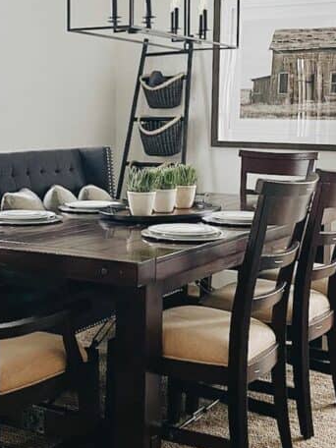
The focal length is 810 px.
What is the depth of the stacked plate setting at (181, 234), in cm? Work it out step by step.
Edge pixels: (141, 233), (222, 233)
True size ~ 27.3 cm
Apparent size = 222 - 141 = 81 px
Distance from the camera = focal length * true size / apparent size = 810 * 27.3 / 81 = 273.0 cm
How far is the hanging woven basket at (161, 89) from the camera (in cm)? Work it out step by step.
Edge pixels: (140, 84), (184, 84)
True size ~ 30.1 cm
Apparent size = 184 - 140 = 44 px
Distance from the camera = focal length * true size / apparent size = 810 * 30.1 / 44 = 554.1 cm
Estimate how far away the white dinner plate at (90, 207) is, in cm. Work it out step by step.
Edge pixels: (60, 207), (120, 207)
True size ~ 25.5 cm
Apparent size = 120 - 60 = 60 px
Distance from the camera = focal length * true size / apparent size = 810 * 25.5 / 60 = 344.2 cm
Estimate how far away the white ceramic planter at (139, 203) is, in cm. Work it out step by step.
Edge pixels: (126, 196), (155, 196)
True size ~ 11.2 cm
Apparent size = 155 - 126 = 29 px
Distance from the camera = focal length * true size / apparent size = 810 * 11.2 / 29 = 312.8 cm
